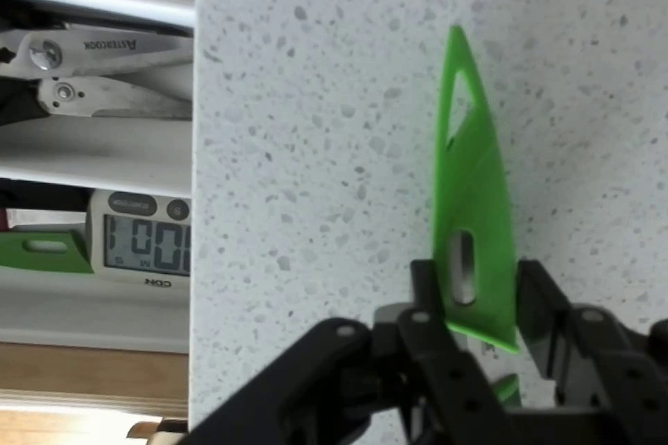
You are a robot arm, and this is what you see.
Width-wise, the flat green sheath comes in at 23 millimeters.
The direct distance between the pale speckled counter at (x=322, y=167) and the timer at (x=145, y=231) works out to 191 millimeters.
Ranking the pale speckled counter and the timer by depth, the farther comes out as the timer.
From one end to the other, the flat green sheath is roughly 91 millimeters.
